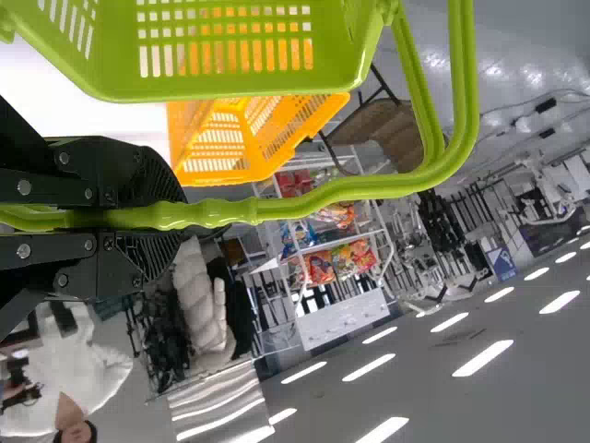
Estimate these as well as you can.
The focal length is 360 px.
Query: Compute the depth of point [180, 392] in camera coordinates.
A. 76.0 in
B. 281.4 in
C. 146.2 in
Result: C
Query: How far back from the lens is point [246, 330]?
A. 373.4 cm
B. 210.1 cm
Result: A
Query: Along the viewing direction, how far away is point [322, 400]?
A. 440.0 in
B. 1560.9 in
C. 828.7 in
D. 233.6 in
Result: D
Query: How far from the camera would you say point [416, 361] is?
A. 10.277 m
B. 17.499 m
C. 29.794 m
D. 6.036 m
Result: D
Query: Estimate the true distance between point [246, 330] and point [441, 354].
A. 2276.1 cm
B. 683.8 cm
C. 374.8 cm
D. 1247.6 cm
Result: C
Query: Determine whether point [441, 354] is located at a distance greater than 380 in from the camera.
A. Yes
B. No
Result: B
